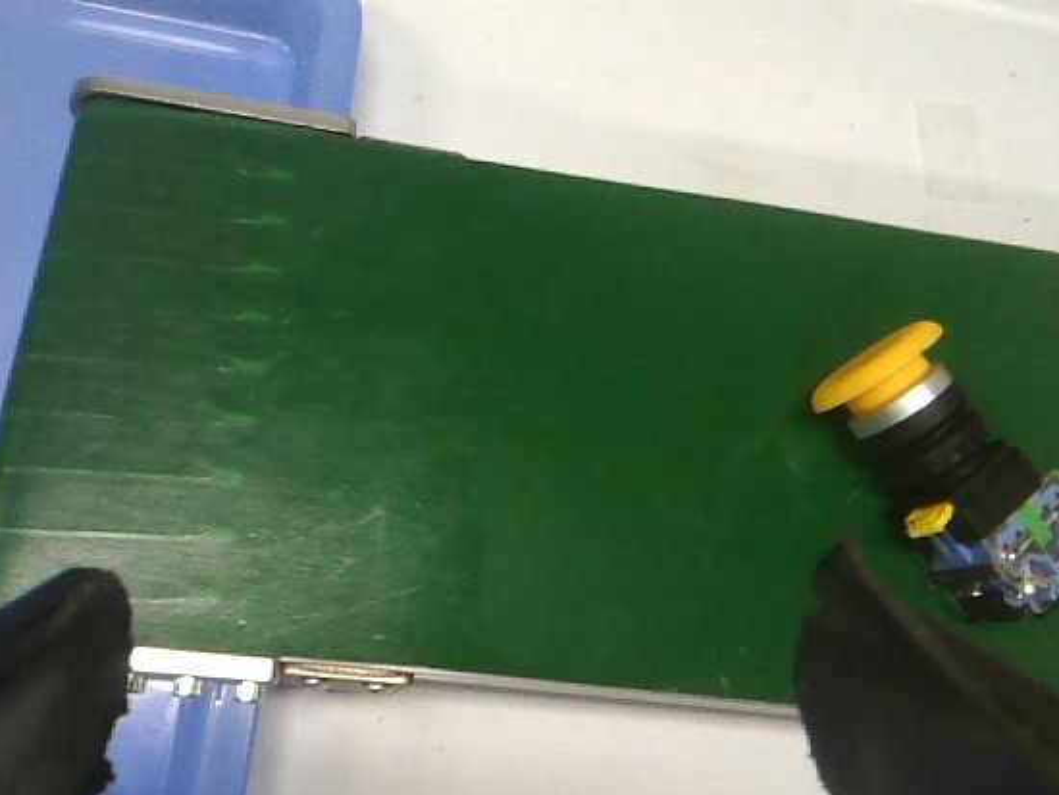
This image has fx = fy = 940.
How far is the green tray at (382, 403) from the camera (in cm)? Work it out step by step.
Physical size ≈ 14.6 cm
Opposite edges: (503, 674), (579, 179)
Size in pixels = sqrt((579 - 503)^2 + (674 - 179)^2) = 501 px
Depth = focal length * physical size / size in pixels = 940 * 14.6 / 501 = 27.4 cm
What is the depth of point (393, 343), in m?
0.262
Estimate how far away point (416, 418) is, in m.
0.256
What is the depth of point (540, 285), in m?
0.274
